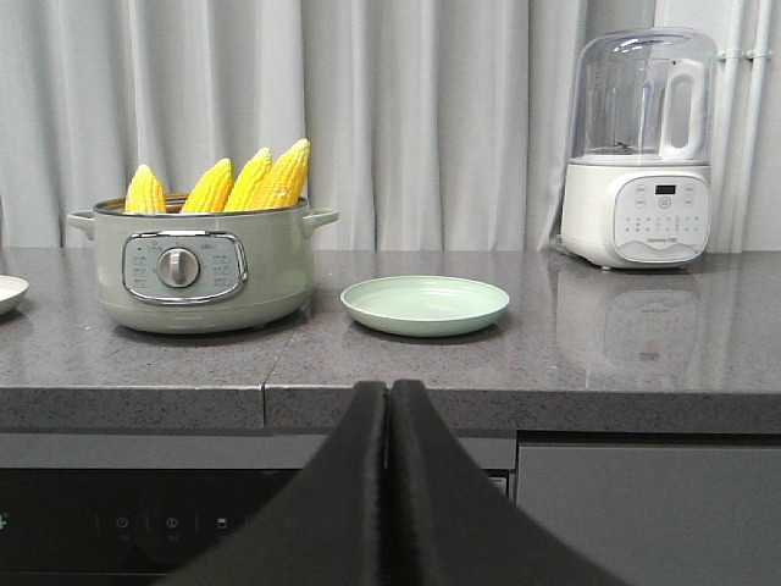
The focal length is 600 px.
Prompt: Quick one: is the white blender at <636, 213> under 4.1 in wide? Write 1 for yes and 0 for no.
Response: 0

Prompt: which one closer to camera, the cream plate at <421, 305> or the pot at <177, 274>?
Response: pot

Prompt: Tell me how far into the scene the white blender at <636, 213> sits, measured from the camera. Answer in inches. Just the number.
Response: 36.5

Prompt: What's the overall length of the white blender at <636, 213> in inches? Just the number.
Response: 14.5

